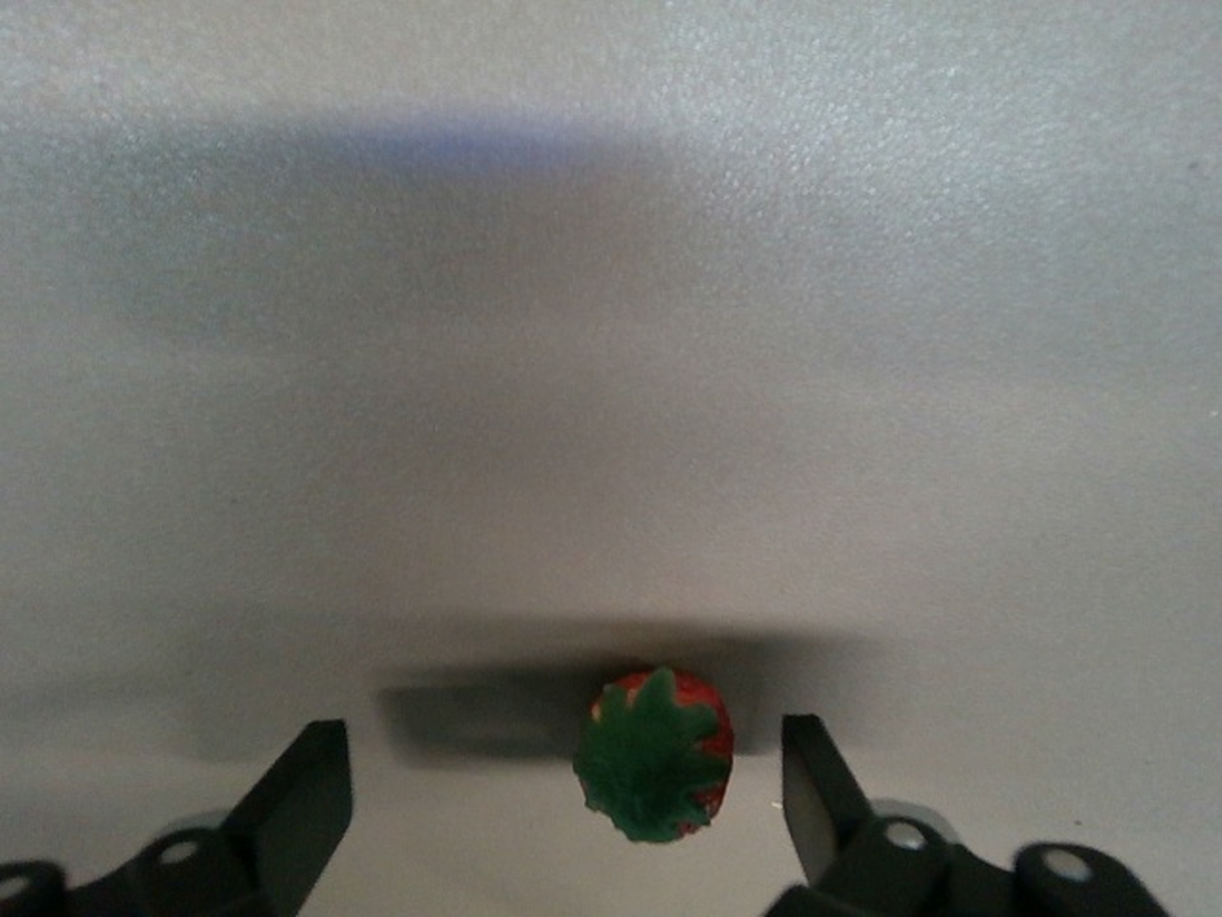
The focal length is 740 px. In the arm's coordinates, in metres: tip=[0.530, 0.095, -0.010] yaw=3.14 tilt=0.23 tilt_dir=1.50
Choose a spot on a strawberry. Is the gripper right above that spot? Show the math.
Strawberry: pixel (655, 749)
Going straight down, the gripper lands at: (567, 730)
Error right in the picture ~ 0.019 m
Error up in the picture ~ 0.015 m, after correcting for the viewing angle (in raw pixels, the point is below the landing spot)
Picture right, in the arm's axes = (cos(yaw), sin(yaw)) = (cos(3.14), sin(3.14)) = (-1.000, 0.002)
Picture up, in the arm's axes = (-sin(yaw), cos(yaw)) = (-0.002, -1.000)
Move = error right * picture right + error up * picture up = 0.019 * (-1.000, 0.002) + 0.015 * (-0.002, -1.000) = (-0.019, -0.015) m
Goal = tip + move = (0.530, 0.095) + (-0.019, -0.015) = (0.511, 0.080) m
Distance to move = sqrt((-0.019)**2 + (-0.015)**2) = 0.024 m
Lined up (within 0.02 m)? 0.024 >= 0.02, so no
